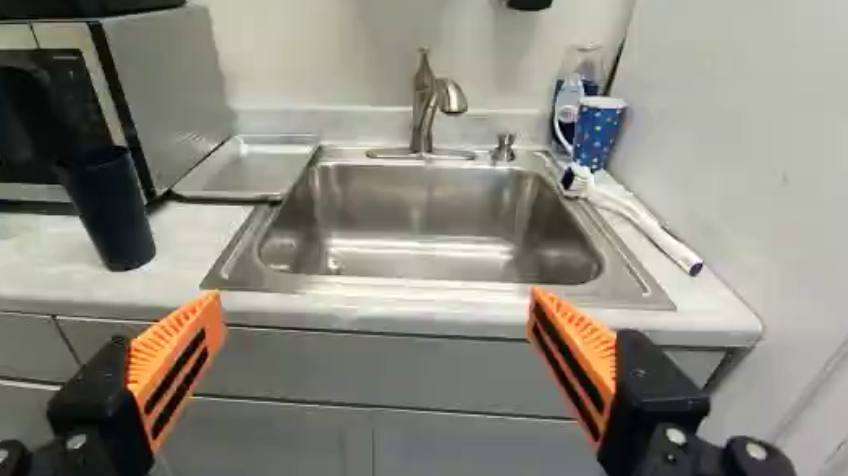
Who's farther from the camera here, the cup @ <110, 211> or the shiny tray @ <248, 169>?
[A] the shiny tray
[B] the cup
[A] the shiny tray
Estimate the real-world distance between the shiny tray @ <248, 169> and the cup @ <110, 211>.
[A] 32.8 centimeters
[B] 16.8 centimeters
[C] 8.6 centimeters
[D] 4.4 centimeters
[A] 32.8 centimeters
